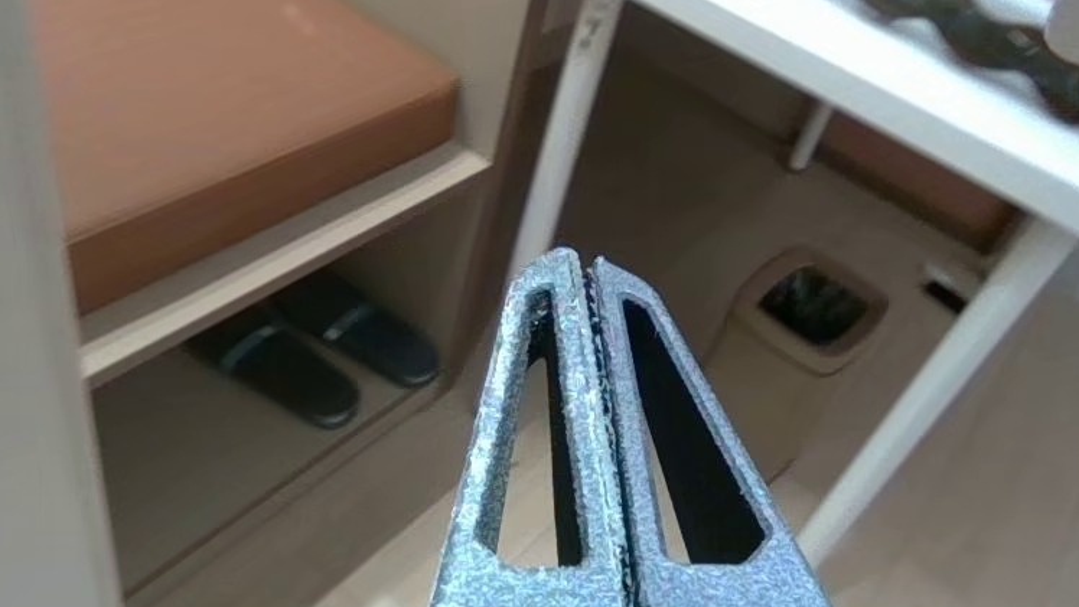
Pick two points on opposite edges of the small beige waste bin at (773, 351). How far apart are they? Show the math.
Real size: about 15.6 cm
Edges: (726, 320), (831, 389)
Size in the image = sqrt((831 - 726)^2 + (389 - 320)^2) = 126 px
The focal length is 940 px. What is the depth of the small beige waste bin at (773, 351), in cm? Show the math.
Distance from the camera = focal length * real size / size in the image = 940 * 15.6 / 126 = 116.4 cm
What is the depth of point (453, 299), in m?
1.228
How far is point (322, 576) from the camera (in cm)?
114.1
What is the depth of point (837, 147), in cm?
204.9
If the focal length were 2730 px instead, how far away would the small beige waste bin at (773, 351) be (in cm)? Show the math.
Distance from the camera = focal length * real size / size in the image = 2730 * 15.6 / 126 = 338.0 cm
